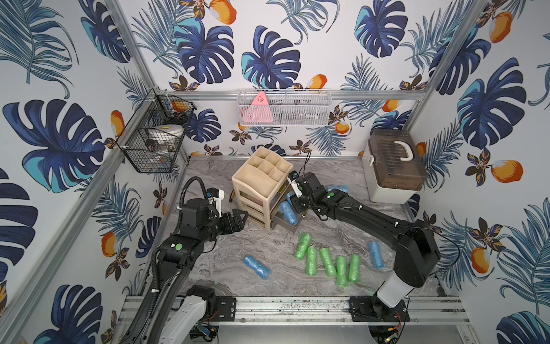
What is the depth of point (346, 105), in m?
1.025
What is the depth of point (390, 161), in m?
1.002
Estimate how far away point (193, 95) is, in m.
0.953
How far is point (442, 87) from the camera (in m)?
0.884
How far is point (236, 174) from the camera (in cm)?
79.0
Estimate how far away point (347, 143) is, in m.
1.211
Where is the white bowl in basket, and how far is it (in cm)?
(167, 134), 80.9 cm
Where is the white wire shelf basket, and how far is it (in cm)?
(289, 107), 105.2 cm
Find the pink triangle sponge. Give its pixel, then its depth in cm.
(258, 112), 90.0 cm
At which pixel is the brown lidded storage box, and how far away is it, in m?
(394, 162), 1.006 m
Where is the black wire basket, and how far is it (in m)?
(151, 142), 0.958 m
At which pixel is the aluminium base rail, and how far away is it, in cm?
(323, 310), 77.1 cm
